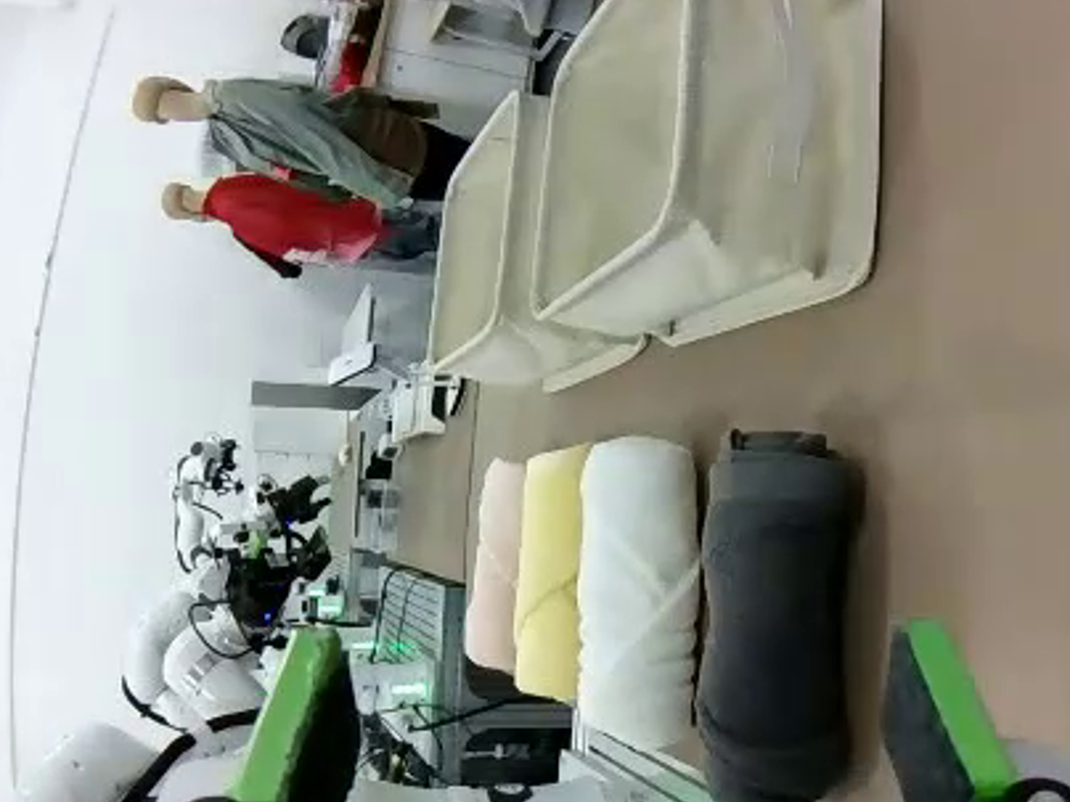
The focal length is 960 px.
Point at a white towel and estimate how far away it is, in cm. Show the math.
Location: (639, 575)
Edge pixels: (638, 438), (638, 745)
Span in the image = 745 - 438 = 307 px
True span: about 21.3 cm
Distance from the camera = focal length * true span / span in the image = 960 * 21.3 / 307 = 66.6 cm
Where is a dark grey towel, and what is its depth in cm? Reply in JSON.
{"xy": [779, 498], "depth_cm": 49.4}
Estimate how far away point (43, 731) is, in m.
4.466
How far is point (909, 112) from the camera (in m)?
0.518
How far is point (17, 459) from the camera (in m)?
4.613
